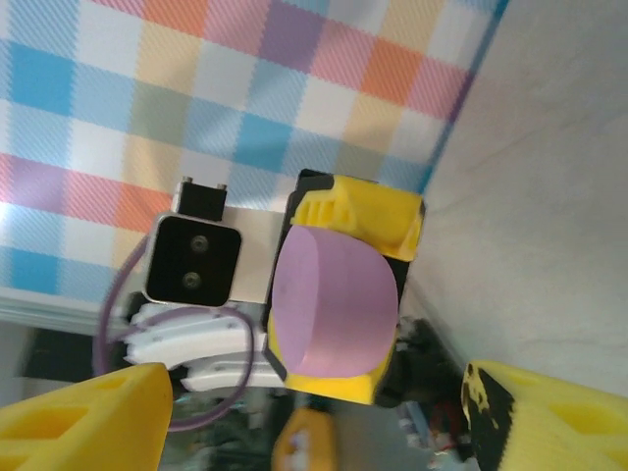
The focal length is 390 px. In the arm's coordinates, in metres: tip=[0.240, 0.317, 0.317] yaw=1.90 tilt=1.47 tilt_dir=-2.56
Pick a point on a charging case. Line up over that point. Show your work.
Charging case: at (334, 304)
Going straight down, the gripper lands at: (315, 382)
Gap right in the picture ≈ 0.015 m
Gap up in the picture ≈ 0.013 m
Picture right, in the arm's axes = (cos(yaw), sin(yaw)) = (cos(1.90), sin(1.90)) = (-0.323, 0.946)
Picture up, in the arm's axes = (-sin(yaw), cos(yaw)) = (-0.946, -0.323)
Move = gap right · picture right + gap up · picture up = 0.015 · (-0.323, 0.946) + 0.013 · (-0.946, -0.323) = (-0.017, 0.010) m
Target = tip + move = (0.240, 0.317) + (-0.017, 0.010) = (0.223, 0.327) m
Distance to move = √((-0.017)² + 0.010²) = 0.01972 m
Lined up to begin with (within 0.02 m)? 0.01972 < 0.02, so yes
